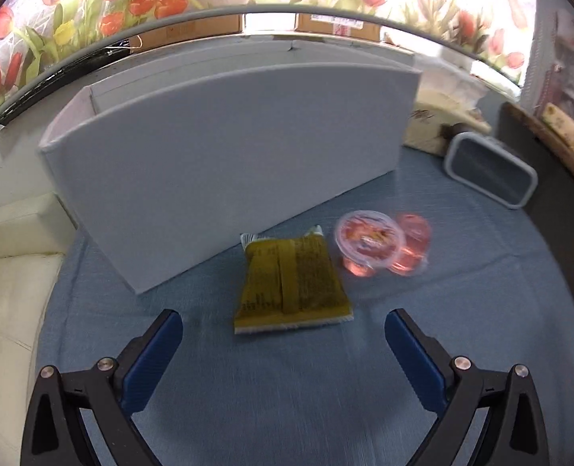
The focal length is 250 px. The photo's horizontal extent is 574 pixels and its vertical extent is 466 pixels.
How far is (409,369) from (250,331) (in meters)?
0.09

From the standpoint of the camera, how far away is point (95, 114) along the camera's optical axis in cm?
19.1

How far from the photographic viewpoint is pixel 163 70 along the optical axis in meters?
0.21

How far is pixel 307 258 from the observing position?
144 mm

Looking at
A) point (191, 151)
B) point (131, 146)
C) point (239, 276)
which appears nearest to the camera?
point (131, 146)

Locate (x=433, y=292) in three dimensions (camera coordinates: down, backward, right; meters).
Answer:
(0.044, -0.158, 0.111)

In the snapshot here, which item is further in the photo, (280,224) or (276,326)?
(280,224)

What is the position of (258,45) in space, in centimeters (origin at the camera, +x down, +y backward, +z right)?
(-25.2, -25.7, -3.8)

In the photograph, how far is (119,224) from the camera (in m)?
0.11

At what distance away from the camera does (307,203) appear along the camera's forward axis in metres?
0.20

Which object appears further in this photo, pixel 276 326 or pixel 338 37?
pixel 338 37

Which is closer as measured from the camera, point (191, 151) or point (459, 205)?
point (191, 151)

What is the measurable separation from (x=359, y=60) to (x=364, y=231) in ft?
0.68

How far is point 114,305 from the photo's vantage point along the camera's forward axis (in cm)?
14.1

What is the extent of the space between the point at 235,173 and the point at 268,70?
62 millimetres

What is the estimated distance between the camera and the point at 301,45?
0.28 m

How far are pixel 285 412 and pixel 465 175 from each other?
318mm

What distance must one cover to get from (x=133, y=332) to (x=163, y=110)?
135 mm

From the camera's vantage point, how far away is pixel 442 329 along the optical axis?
138 millimetres

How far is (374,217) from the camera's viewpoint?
0.17 meters

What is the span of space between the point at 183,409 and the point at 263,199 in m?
0.14

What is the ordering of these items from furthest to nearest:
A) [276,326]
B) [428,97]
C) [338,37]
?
[338,37], [428,97], [276,326]

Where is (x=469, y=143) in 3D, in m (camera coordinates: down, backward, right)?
(-0.109, -0.220, 0.219)
